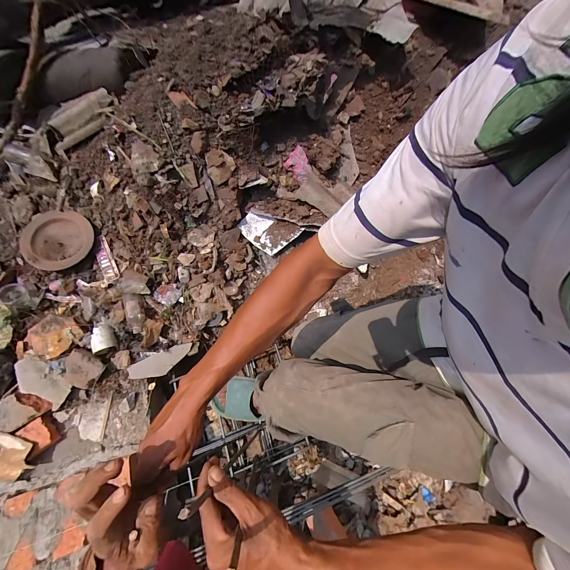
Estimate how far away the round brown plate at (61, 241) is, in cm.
76.9
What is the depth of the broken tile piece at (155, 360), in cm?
81.1
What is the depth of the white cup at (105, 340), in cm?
76.8
